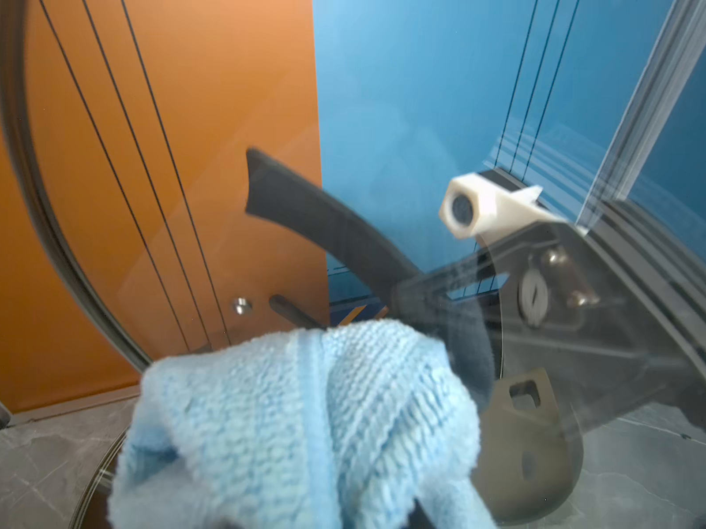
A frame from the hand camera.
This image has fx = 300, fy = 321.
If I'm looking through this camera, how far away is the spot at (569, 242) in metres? 0.126 meters.
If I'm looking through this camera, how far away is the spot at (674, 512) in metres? 0.412 meters.
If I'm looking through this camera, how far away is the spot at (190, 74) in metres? 0.344 meters.
